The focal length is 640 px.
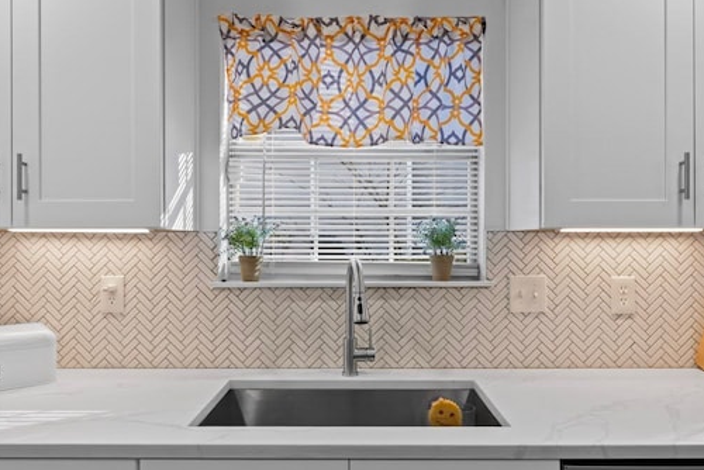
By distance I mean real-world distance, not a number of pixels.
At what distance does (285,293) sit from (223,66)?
31.1 inches

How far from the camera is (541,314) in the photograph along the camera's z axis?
211 cm

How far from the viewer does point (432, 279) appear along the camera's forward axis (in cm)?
217

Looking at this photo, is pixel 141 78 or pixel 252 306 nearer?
pixel 141 78

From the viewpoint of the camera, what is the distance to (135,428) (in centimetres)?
141

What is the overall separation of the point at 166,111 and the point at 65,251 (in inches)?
25.9

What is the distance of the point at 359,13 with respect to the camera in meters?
2.17

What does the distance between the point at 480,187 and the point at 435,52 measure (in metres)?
0.48

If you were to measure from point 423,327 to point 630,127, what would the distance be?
2.87ft

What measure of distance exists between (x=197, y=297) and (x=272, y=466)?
2.96 feet

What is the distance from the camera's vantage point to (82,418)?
1.49m

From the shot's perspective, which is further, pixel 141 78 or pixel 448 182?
pixel 448 182

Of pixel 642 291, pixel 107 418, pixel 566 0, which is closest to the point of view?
pixel 107 418

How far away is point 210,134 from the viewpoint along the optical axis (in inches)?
84.6

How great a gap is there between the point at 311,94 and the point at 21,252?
3.60ft

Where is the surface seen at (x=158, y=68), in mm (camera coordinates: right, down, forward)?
(-524, -451, 1748)

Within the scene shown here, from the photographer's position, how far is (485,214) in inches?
84.3

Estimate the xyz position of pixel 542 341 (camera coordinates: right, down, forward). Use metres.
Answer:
(0.63, 0.35, 2.10)

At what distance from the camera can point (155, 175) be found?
1.74 meters

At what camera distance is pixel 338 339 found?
2.12 meters

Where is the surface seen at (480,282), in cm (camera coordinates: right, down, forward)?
(43, 16, 210)

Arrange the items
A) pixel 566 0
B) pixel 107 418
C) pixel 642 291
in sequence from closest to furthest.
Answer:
1. pixel 107 418
2. pixel 566 0
3. pixel 642 291

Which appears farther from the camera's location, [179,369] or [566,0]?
[179,369]
